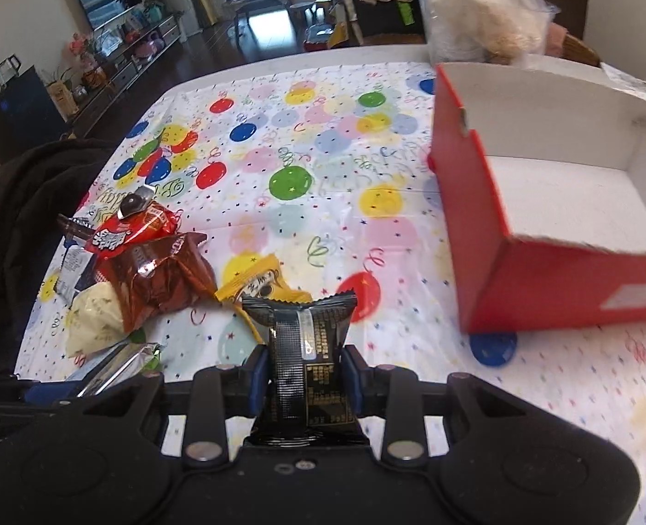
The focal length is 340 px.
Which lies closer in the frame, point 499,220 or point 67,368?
point 499,220

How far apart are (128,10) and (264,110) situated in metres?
4.08

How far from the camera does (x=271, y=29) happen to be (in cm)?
304.7

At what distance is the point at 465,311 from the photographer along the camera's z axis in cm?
22.0

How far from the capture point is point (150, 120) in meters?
0.52

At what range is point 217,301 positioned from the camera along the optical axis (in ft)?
0.85

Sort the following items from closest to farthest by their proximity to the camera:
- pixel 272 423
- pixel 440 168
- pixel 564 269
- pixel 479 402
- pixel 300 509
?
pixel 300 509, pixel 479 402, pixel 272 423, pixel 564 269, pixel 440 168

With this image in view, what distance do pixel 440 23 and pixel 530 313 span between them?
43.5cm

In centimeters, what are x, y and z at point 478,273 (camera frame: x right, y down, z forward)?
(9.3, 0.6, 19.1)

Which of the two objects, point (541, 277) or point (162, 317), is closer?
point (541, 277)

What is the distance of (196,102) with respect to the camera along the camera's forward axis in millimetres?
520

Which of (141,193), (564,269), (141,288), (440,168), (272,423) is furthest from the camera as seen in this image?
(141,193)

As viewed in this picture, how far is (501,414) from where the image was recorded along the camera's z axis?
0.07 m

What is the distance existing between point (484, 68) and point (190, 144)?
38.0 cm

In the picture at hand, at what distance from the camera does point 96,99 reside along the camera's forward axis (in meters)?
2.07

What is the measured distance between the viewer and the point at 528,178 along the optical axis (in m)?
0.31

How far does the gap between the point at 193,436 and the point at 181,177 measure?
15.46 inches

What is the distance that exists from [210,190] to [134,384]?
1.043ft

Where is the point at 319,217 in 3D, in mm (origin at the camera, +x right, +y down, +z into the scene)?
(-3, -41, 312)

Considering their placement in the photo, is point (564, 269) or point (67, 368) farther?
point (67, 368)

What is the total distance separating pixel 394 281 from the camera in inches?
10.36

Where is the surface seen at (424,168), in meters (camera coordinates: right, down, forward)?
(0.105, -0.098, 0.336)

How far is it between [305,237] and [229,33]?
160.16 inches
